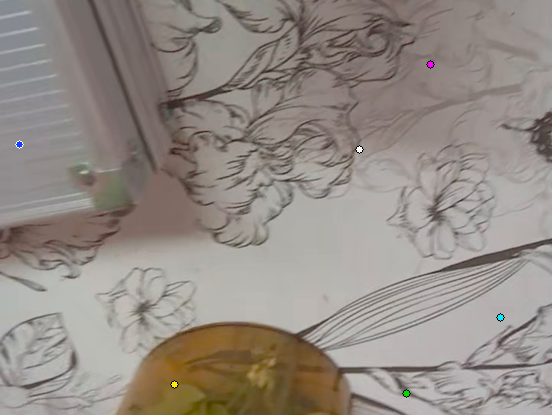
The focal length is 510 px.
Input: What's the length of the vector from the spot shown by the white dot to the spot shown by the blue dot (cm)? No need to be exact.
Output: 14
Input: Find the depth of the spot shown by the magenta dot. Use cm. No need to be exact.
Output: 22
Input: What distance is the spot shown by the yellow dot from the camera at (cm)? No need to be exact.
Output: 30
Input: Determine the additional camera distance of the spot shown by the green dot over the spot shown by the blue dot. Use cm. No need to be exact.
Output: 14
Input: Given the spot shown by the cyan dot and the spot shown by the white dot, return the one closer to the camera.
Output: spot shown by the white dot
